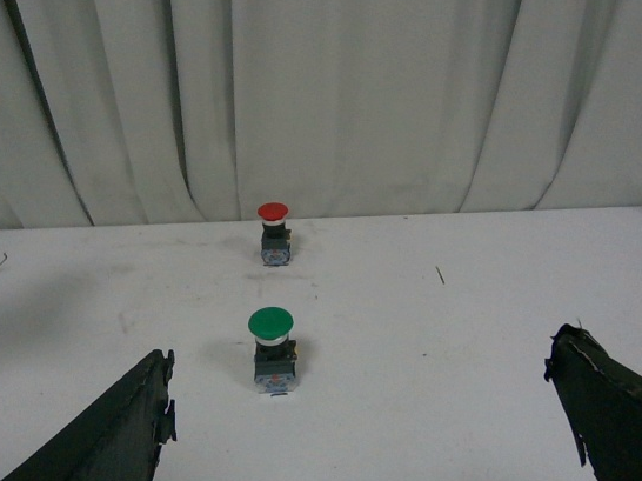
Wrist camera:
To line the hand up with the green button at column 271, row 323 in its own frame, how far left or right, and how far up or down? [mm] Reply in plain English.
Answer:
The sideways and vertical offset from the gripper's axis to the green button at column 271, row 323 is 37 mm to the left and 184 mm down.
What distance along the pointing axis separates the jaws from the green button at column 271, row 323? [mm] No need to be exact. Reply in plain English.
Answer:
Along the tool axis, the green button at column 271, row 323 sits beyond the tool tip by 233 mm.
